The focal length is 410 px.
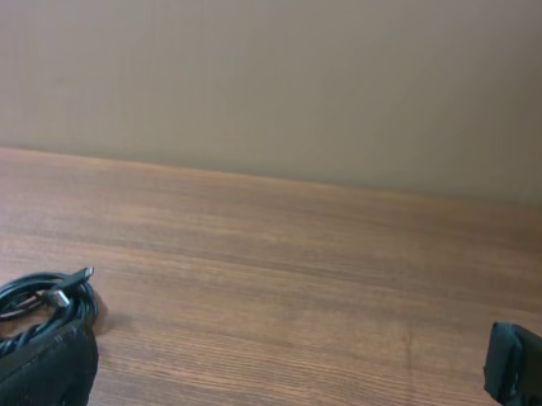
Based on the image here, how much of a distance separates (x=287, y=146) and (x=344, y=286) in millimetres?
283

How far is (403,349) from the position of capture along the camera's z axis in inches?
13.35

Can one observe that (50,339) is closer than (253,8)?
Yes

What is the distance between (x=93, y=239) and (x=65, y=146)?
11.86 inches

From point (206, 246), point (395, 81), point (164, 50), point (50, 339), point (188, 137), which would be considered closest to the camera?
point (50, 339)

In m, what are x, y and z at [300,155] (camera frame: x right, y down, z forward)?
(0.046, -0.074, 0.636)

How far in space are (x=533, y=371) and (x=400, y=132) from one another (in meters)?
0.55

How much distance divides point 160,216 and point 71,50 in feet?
1.01

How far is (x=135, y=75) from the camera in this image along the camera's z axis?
0.62 m

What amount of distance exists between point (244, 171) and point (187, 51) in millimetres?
199

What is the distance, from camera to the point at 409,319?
372mm

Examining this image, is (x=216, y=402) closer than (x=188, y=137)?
Yes

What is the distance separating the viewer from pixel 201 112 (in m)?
0.63

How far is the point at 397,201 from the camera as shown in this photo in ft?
1.93

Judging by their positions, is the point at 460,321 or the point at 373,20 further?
the point at 373,20

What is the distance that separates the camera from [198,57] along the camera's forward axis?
1.956 feet

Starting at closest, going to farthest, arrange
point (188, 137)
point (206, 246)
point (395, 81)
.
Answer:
point (206, 246) < point (395, 81) < point (188, 137)

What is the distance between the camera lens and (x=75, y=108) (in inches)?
26.20

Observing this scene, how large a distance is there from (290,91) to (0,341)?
446 millimetres

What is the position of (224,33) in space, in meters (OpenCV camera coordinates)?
(-0.065, -0.238, 0.574)

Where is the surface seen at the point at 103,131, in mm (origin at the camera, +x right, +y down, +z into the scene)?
(-268, -116, 675)

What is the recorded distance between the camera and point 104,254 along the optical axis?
446 mm

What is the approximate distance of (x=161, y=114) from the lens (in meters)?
0.65
